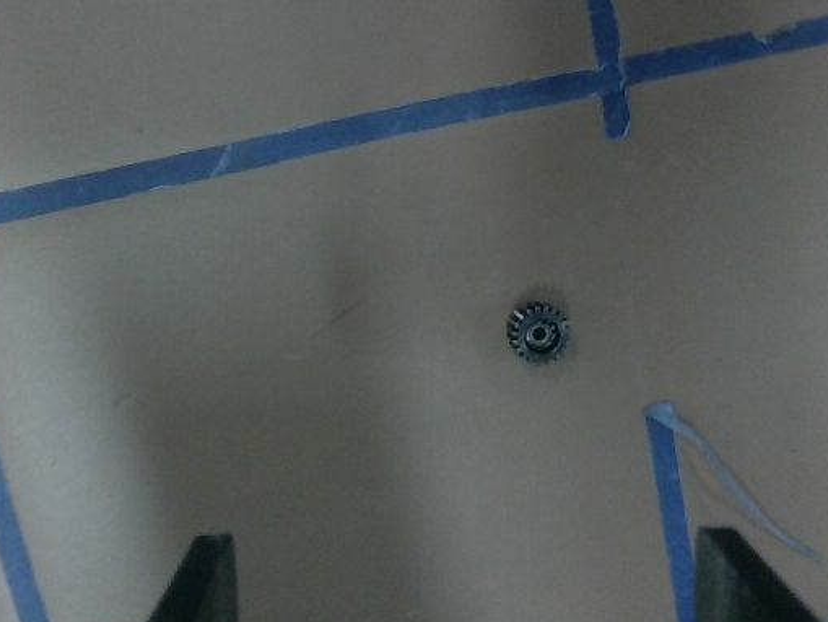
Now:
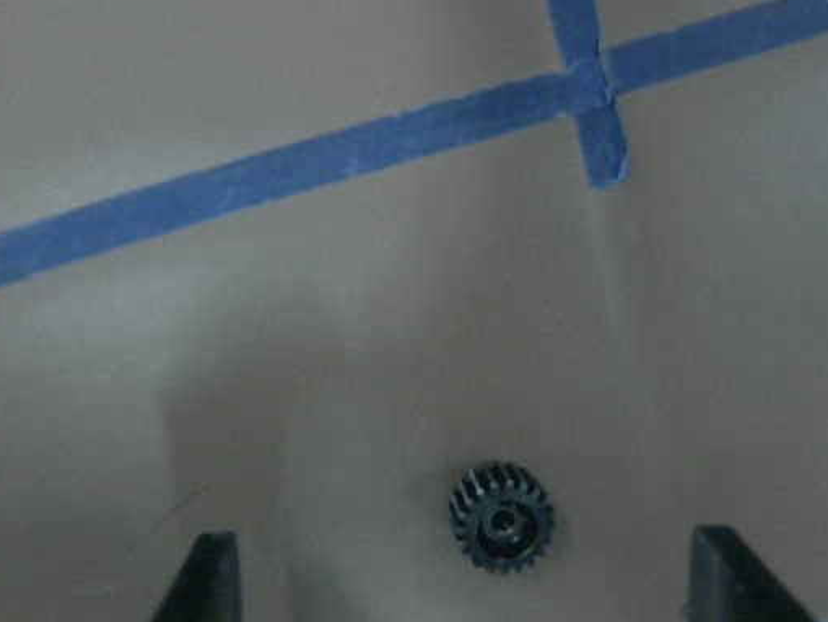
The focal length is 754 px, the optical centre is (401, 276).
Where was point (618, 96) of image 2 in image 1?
[627, 86]
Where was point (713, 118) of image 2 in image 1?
[682, 104]
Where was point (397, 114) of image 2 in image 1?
[499, 86]
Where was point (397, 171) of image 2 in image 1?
[495, 119]
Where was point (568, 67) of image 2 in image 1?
[599, 67]
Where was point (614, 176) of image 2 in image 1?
[621, 133]
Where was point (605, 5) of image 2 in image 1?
[624, 32]
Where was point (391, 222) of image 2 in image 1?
[489, 149]
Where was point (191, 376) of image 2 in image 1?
[364, 231]
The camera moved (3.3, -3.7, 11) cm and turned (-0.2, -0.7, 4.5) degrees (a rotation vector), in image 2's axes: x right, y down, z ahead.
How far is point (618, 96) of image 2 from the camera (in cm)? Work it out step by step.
Same point in image 1: (627, 86)
Lens distortion: small
Without the rotation = (627, 86) rotated by (0.2, 0.7, -4.5) degrees = (621, 65)
Parallax in y = 65 - 96 = -31 px
Pixels from centre = 65 - 276 = -211 px
Depth = (focal length × move down - pixels from centre × move ahead) / parallax = (754 × (-3.7) - (-211) × 11) / (-31) = (-2789.8 - (-2321)) / (-31) = -468.8 / (-31) = 15.1 cm
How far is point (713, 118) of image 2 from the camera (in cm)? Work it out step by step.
Same point in image 1: (682, 104)
Lens distortion: small
Without the rotation = (682, 104) rotated by (0.2, 0.7, -4.5) degrees = (678, 78)
Parallax in y = 78 - 118 = -40 px
Pixels from centre = 78 - 276 = -198 px
Depth = (focal length × move down - pixels from centre × move ahead) / parallax = (754 × (-3.7) - (-198) × 11) / (-40) = (-2789.8 - (-2178)) / (-40) = -611.8 / (-40) = 15.3 cm
